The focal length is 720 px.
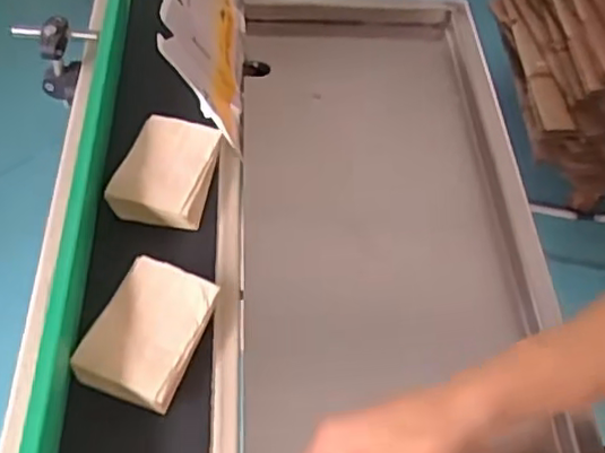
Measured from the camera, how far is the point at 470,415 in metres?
0.41

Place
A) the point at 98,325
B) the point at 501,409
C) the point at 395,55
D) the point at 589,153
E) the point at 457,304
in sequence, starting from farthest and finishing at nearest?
the point at 589,153, the point at 457,304, the point at 395,55, the point at 98,325, the point at 501,409

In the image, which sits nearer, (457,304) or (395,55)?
(395,55)

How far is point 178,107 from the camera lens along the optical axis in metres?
0.93

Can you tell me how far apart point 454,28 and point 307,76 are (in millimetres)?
178

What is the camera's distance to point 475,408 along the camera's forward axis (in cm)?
40.7

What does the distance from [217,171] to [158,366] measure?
0.20 meters

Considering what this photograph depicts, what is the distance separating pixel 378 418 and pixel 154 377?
181mm

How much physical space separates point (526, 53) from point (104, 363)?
5.541ft

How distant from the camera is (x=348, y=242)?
1.12m

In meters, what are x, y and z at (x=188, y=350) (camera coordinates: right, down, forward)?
(-0.085, 0.092, 0.526)

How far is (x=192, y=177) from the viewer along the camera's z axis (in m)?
0.62

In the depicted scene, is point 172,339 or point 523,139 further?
point 523,139

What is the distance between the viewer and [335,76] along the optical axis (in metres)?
0.87

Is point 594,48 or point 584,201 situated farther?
point 584,201

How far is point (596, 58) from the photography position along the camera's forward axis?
5.342 ft

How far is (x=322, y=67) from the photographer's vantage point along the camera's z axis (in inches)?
33.69

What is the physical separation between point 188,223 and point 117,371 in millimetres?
150

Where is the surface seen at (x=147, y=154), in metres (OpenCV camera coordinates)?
(-0.138, -0.065, 0.635)

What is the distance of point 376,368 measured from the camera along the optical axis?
51.43 inches

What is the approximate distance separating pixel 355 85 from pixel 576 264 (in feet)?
3.66

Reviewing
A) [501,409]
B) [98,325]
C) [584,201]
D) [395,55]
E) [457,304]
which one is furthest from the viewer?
[584,201]

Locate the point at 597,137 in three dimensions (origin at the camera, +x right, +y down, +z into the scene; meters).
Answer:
(0.628, -0.190, 1.559)
